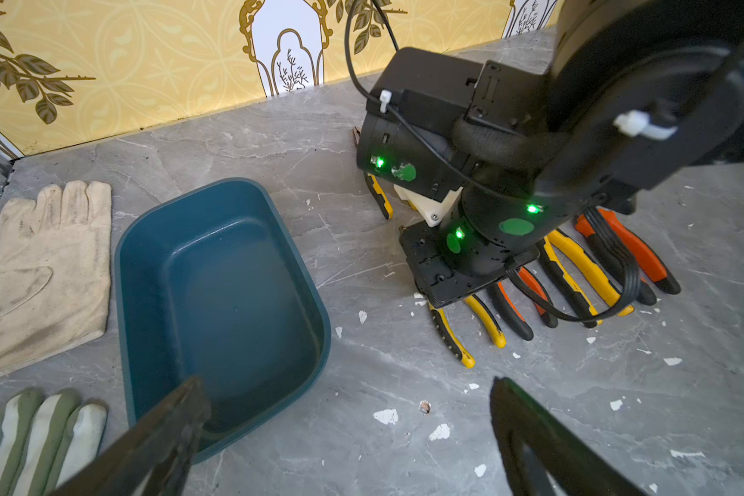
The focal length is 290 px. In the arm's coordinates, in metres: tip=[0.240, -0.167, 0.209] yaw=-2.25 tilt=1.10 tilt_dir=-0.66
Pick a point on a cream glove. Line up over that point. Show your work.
Cream glove: at (41, 301)
Going straight down, the gripper lands at: (350, 430)
Offset right in the image ≈ -0.360 m
Offset up in the image ≈ 0.118 m
Image right, in the arm's axes = (cos(yaw), sin(yaw)) = (cos(-2.25), sin(-2.25)) = (-0.628, -0.778)
Image up, in the arm's axes = (-sin(yaw), cos(yaw)) = (0.778, -0.628)
Move = offset right * image right + offset up * image up = -0.360 * (-0.628, -0.778) + 0.118 * (0.778, -0.628) = (0.318, 0.206) m
Target = tip + move = (0.240, -0.167) + (0.318, 0.206) = (0.558, 0.039) m
Distance to move = sqrt(0.318^2 + 0.206^2) = 0.379 m
Lined up before the move (within 0.02 m)? 0.379 >= 0.02, so no
